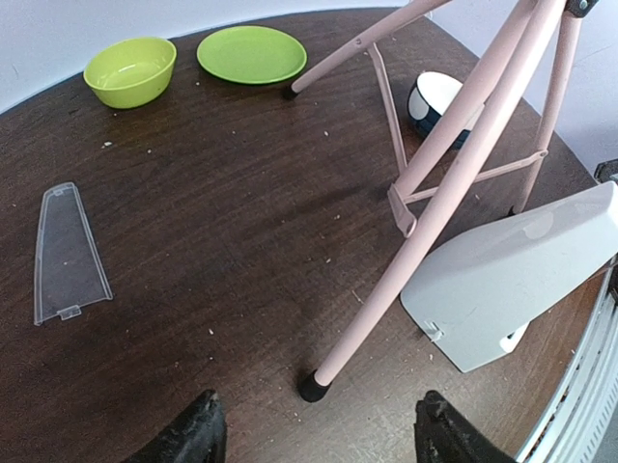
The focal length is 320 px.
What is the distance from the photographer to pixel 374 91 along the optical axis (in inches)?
16.89

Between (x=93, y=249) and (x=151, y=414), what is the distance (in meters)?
0.153

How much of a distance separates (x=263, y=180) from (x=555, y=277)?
268 mm

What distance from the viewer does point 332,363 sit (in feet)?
0.691

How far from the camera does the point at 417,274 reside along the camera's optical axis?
0.275m

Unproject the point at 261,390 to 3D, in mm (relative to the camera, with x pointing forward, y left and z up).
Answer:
(234, 44, -116)

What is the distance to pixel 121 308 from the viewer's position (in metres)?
0.234

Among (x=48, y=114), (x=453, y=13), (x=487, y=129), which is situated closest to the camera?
(x=487, y=129)

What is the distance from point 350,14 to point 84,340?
681 mm

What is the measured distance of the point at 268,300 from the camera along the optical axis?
0.879 feet

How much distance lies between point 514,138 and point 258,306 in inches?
19.72

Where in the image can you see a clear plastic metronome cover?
(66, 253)

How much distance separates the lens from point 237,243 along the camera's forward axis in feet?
0.930

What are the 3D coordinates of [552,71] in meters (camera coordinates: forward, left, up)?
(0.169, -0.169, 0.121)

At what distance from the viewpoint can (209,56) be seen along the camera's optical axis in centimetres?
37.8

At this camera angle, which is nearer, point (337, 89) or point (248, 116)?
point (248, 116)

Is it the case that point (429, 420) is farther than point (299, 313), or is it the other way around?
point (299, 313)

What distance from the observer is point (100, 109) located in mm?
317
